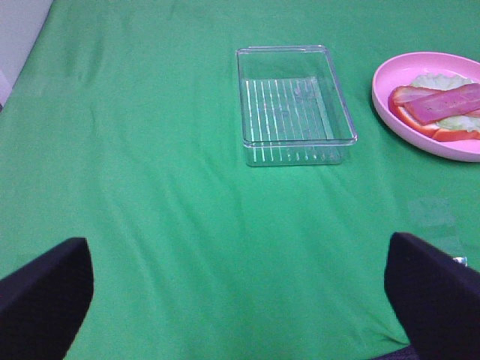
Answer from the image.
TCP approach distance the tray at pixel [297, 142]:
12.1 inches.
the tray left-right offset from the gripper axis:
Right: 2.9 inches.
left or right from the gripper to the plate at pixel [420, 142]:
Right.
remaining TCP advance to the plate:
13.4 inches.
